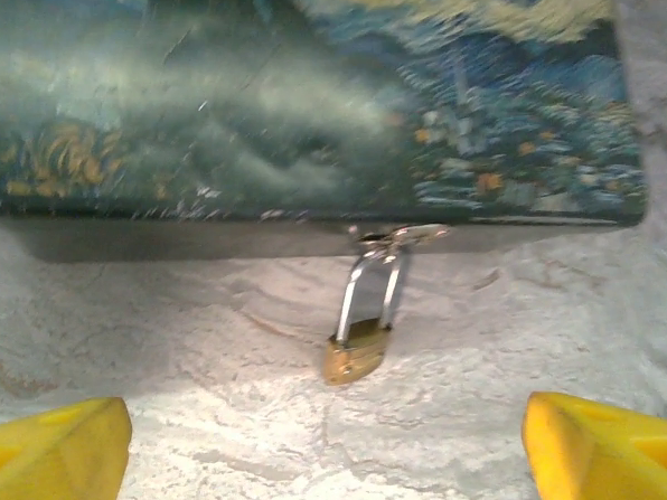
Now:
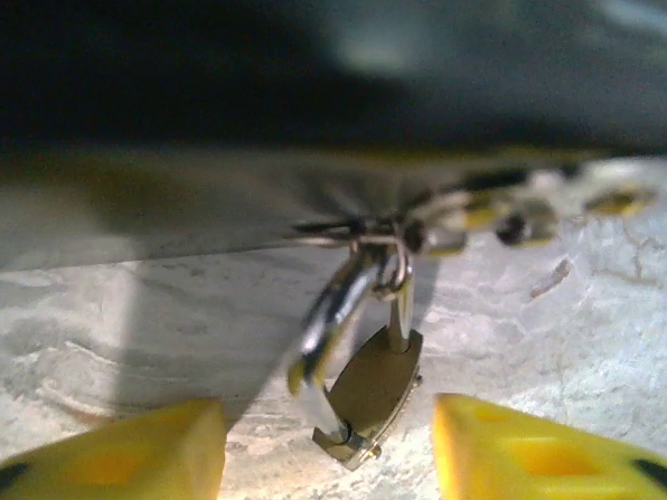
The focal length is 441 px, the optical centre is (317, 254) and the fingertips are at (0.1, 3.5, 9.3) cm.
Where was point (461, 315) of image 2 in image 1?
[432, 295]
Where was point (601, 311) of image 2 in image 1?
[520, 301]
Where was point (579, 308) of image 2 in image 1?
[505, 298]
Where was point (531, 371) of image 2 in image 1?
[474, 331]
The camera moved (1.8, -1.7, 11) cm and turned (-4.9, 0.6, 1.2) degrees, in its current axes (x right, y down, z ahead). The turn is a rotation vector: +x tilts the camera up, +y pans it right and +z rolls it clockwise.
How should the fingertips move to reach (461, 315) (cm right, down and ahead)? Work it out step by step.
Same point in image 1: (432, 295)
Lens distortion: small
With the camera's turn undone = (432, 295) rotated by (4.9, -0.6, -1.2) degrees = (427, 255)
Shift in y = 255 - 315 = -60 px
Pixels from centre = 255 - 254 = 1 px
Depth = (focal length × move down - pixels from centre × move ahead) / shift = (441 × (-1.7) - 1 × 11) / (-60) = (-749.7 - 11) / (-60) = -760.7 / (-60) = 12.7 cm
Right of the camera = (x - centre x) × depth / focal length = (461 - 317) × 12.7 / 441 = 4.1 cm
Down from the camera = (y - centre y) × depth / focal length = (315 - 254) × 12.7 / 441 = 1.8 cm
Offset = (right, down, depth) - fingertips = (4.1, 1.8, 12.7) - (0.1, 3.5, 9.3) = (4.0, -1.7, 3.4) cm
Would closing now pinch that exact spot? no
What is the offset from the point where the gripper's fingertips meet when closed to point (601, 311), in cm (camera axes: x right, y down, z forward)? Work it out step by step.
Same point in image 1: (520, 301)
Lens distortion: small
With the camera's turn undone = (520, 301) rotated by (4.9, -0.6, -1.2) degrees = (514, 259)
Shift in x = 514 - 601 = -87 px
Pixels from centre = 514 - 317 = 197 px
Depth = (focal length × move right - pixels from centre × move ahead) / shift = (441 × 1.8 - 197 × 11) / (-87) = (793.8 - 2167) / (-87) = -1373.2 / (-87) = 15.8 cm
Right of the camera ≈ 10.3 cm
Down from the camera ≈ 2.1 cm
Offset = (right, down, depth) - fingertips = (10.3, 2.1, 15.8) - (0.1, 3.5, 9.3) = (10.2, -1.4, 6.5) cm
Would closing now pinch that exact spot? no
